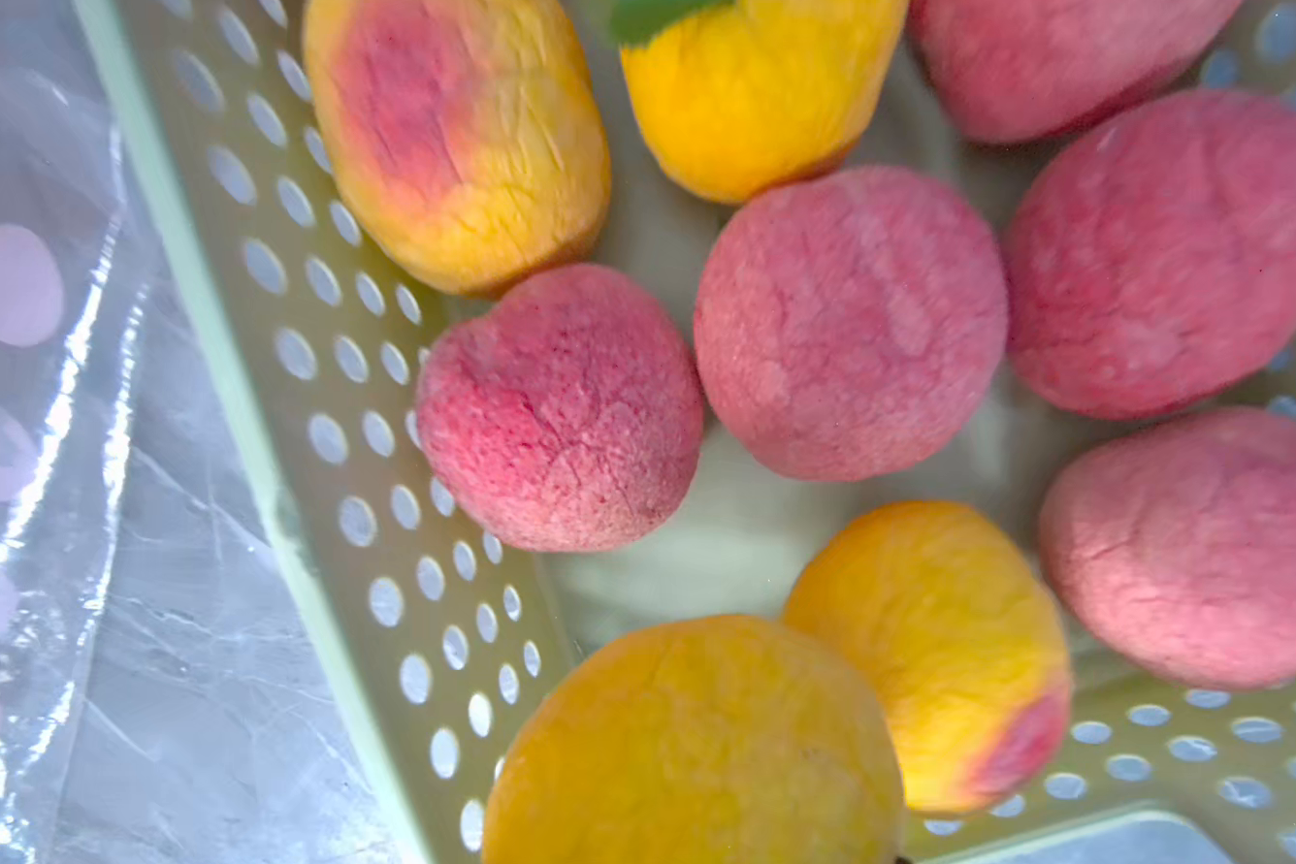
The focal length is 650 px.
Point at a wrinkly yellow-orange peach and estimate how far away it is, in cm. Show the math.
Pixel: (445, 59)
Edges: (326, 149), (588, 80)
Size in the image = sqrt((588 - 326)**2 + (149 - 80)**2) = 271 px
Physical size ~ 5.3 cm
Distance from the camera = focal length * physical size / size in the image = 650 * 5.3 / 271 = 12.7 cm
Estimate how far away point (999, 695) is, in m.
0.133
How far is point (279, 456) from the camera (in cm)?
10.9
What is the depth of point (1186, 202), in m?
0.119
